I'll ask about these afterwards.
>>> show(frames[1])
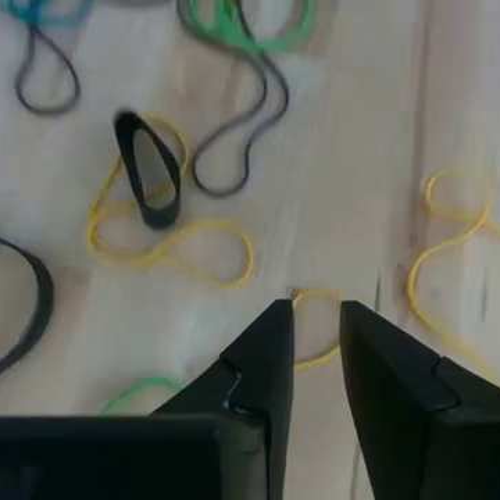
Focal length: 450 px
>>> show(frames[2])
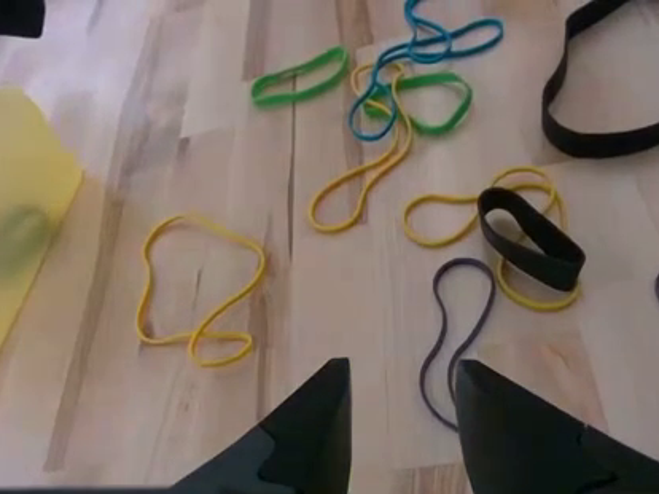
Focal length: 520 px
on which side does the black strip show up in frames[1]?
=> left
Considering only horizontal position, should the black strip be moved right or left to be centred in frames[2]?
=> left
